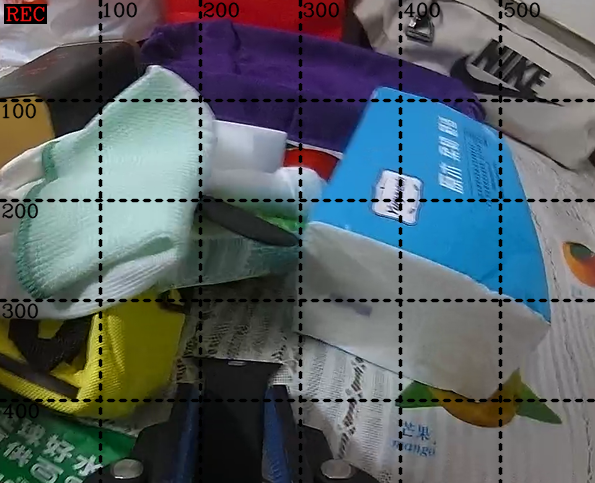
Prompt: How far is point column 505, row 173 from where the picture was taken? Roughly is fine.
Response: 16 cm

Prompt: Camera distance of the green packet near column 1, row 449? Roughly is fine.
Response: 8 cm

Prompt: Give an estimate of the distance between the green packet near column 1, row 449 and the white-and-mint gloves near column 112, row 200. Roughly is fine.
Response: 9 cm

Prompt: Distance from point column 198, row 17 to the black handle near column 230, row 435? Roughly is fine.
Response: 49 cm

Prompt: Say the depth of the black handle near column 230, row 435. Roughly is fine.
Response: 11 cm

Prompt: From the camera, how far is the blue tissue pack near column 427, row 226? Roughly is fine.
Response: 12 cm

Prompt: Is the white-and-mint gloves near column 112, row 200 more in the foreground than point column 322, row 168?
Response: yep

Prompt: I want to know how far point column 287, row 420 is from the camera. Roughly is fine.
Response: 9 cm

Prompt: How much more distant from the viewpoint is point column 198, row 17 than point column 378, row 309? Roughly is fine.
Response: 30 cm

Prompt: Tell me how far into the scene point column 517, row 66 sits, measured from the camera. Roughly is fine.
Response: 34 cm

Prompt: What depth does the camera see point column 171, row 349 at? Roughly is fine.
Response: 12 cm

